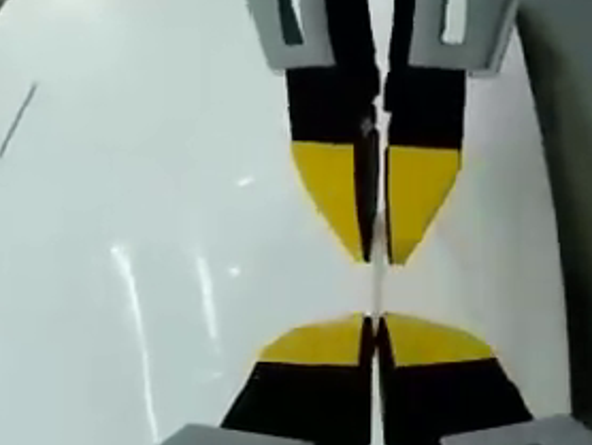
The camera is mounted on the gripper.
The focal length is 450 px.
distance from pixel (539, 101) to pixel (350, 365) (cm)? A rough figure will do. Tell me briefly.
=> 22 cm or so.
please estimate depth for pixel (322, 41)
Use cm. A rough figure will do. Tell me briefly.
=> Somewhere near 12 cm.
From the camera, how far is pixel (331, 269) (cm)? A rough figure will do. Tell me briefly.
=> Roughly 23 cm.
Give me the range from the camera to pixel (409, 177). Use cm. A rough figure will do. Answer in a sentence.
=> Its depth is about 13 cm.
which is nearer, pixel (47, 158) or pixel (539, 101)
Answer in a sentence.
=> Pixel (539, 101) is nearer the lens.
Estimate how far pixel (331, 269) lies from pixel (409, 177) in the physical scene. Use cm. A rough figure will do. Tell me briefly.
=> About 11 cm, straight-line.
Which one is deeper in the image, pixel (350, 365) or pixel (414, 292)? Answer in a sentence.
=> Pixel (414, 292) is more distant.
